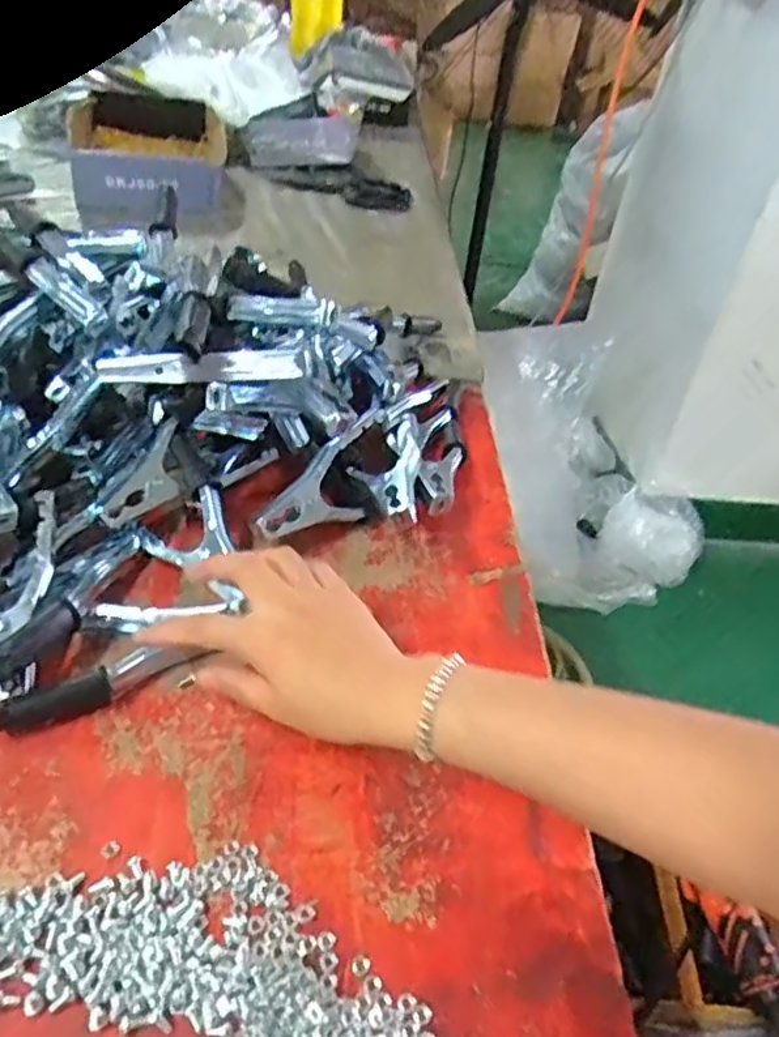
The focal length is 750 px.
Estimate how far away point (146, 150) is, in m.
1.061
